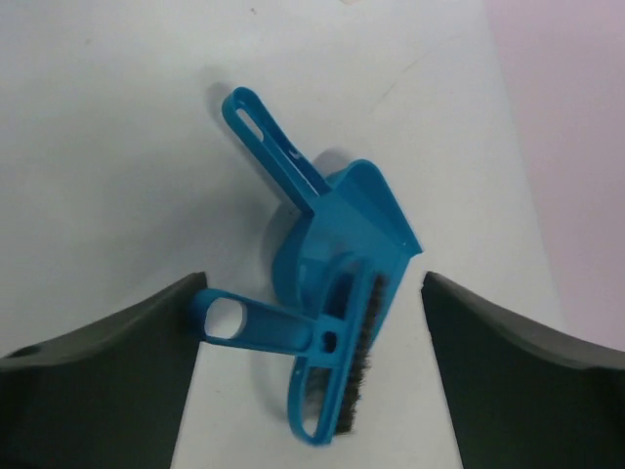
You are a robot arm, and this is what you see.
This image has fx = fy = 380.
The camera sees the blue brush at (342, 367) at a depth of 0.219 meters.
Relative to the camera, the blue dustpan at (356, 220) sits at a depth of 0.260 meters.
From the camera's viewpoint, the closer of the spot at (353, 329) and the spot at (162, 314) is the spot at (162, 314).
The distance from the camera to the spot at (585, 282) comes out to 0.618 meters.
In this photo, of the spot at (480, 271) and the spot at (237, 151), the more distant one is the spot at (480, 271).
The distance between the lens and the spot at (287, 90) is 0.232 meters.
